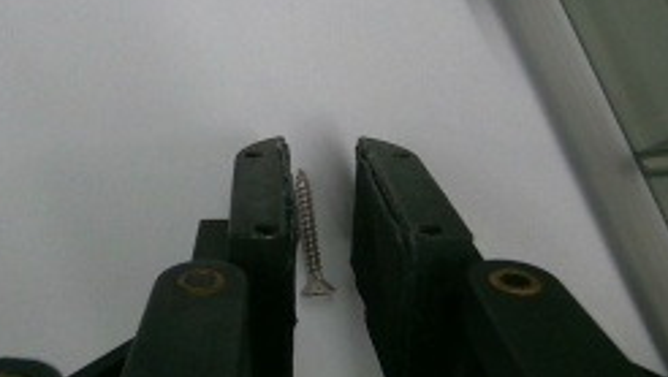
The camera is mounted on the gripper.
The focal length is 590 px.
- Determine whether the spot at pixel column 270, row 280 or the spot at pixel column 628, row 28 is closer to the camera. Tell me briefly.
- I'd say the spot at pixel column 270, row 280.
- what is distance of the tiny screw located at column 313, row 234 to the camera
Tell me briefly.
- Roughly 4.6 in.
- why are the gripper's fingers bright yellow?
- they aren't yellow, the gripper's fingers are black.
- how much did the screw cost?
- i can't tell what it cost from a photo.
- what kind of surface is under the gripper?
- it's a plain, smooth surface that looks white or light grey.
- Give me the depth of the spot at pixel column 39, row 299. Tell me briefly.
- 4.4 in.
